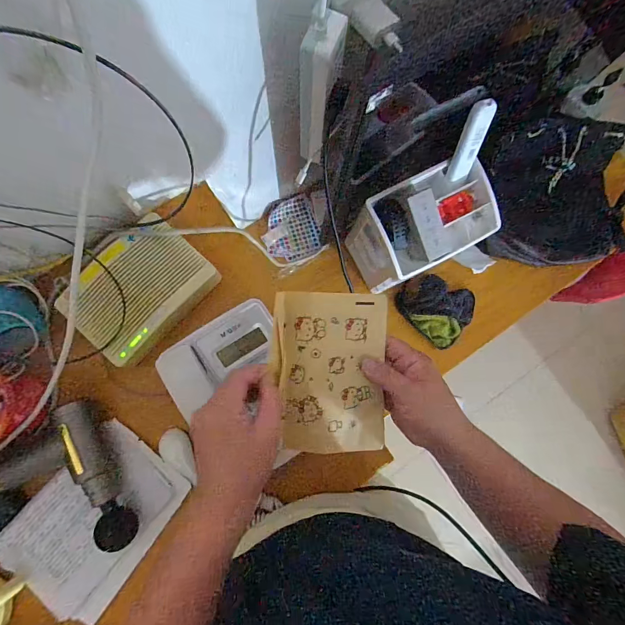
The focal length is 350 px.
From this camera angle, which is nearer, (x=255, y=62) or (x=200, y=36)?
(x=200, y=36)

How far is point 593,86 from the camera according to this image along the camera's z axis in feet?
2.288

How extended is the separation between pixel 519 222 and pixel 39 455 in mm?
963

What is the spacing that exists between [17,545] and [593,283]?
136.4 cm

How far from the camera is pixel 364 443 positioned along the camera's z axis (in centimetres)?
35.8

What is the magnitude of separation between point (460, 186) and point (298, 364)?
1.391 feet

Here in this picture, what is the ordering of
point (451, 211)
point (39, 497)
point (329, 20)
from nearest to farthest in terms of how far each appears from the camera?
point (329, 20)
point (39, 497)
point (451, 211)

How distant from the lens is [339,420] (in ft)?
1.155

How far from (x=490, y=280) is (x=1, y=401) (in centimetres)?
90.1

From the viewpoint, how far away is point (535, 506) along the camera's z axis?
1.031 ft

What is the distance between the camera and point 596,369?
1.296 meters

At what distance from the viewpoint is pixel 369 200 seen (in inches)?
21.35

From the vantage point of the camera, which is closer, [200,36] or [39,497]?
[200,36]

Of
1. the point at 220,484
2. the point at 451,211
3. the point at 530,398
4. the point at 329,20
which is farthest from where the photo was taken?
the point at 530,398

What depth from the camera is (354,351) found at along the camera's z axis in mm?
352

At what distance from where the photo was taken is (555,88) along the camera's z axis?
2.370ft

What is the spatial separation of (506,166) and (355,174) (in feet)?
1.257

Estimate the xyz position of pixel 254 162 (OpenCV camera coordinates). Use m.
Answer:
(-0.096, -0.247, 0.586)

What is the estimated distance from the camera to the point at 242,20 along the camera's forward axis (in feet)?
1.171

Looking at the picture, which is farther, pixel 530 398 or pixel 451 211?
pixel 530 398

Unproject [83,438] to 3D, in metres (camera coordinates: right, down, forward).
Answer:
(-0.285, 0.157, 0.441)

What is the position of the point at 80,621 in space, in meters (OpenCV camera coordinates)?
(-0.288, 0.383, 0.440)

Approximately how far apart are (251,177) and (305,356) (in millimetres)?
404
